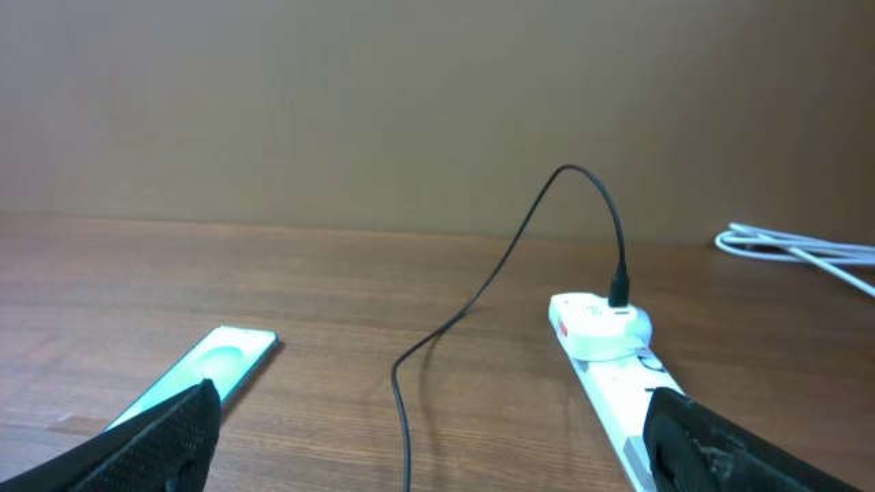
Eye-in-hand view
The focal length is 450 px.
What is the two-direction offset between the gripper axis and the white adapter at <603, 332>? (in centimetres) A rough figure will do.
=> 13 cm to the right, then 13 cm down
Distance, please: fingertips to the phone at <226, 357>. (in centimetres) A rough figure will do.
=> 34 cm
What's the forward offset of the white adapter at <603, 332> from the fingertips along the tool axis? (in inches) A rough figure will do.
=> 8 in
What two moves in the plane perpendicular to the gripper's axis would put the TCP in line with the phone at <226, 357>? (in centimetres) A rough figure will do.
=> 18 cm to the left, then 18 cm down
